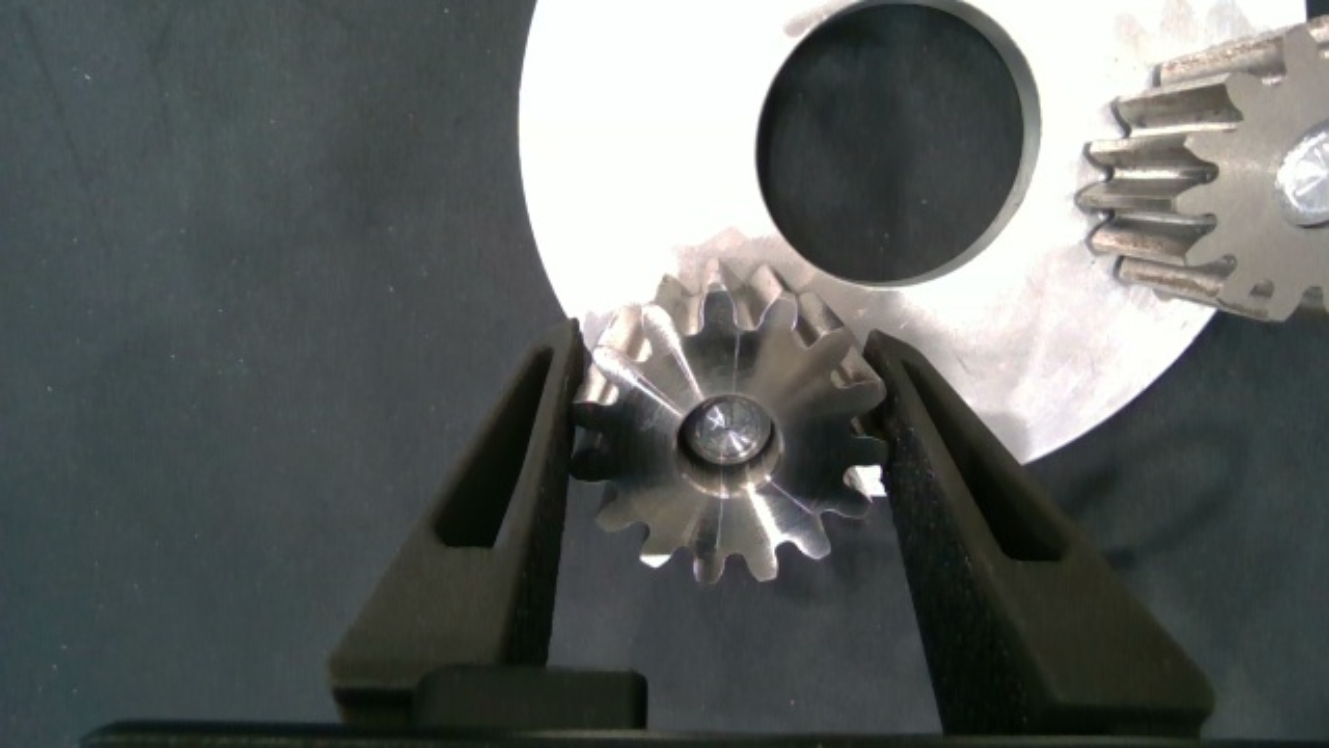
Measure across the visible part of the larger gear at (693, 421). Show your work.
Actual span ~ 4.3 cm
Endpoints: (578, 421), (856, 421)
Span in the image = 856 - 578 = 278 px
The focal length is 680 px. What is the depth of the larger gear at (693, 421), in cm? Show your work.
Distance from the camera = focal length * actual span / span in the image = 680 * 4.3 / 278 = 10.5 cm
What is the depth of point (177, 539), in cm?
15.3
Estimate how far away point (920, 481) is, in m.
0.093
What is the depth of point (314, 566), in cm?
15.4
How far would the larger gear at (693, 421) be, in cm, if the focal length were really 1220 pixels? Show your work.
Distance from the camera = focal length * actual span / span in the image = 1220 * 4.3 / 278 = 18.9 cm
